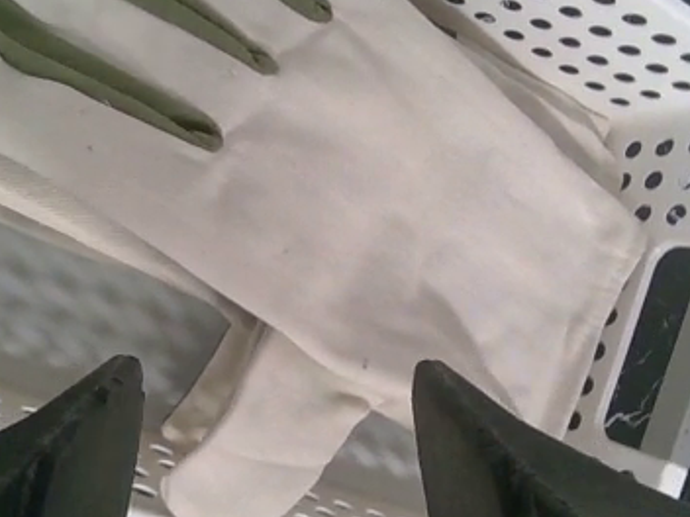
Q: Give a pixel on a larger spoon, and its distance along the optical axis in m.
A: The camera can't see the larger spoon from here.
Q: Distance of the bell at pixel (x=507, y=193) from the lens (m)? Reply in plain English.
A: There isn't a bell in this view.
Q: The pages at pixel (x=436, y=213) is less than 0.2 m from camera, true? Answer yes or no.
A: This photo doesn't show any pages.
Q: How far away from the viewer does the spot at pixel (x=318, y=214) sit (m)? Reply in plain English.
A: The spot at pixel (x=318, y=214) is at a depth of 0.243 m.
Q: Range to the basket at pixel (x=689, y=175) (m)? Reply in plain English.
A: Measured from the camera, the basket at pixel (x=689, y=175) is 0.309 m away.
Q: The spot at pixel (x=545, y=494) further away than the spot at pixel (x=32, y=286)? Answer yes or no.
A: No.
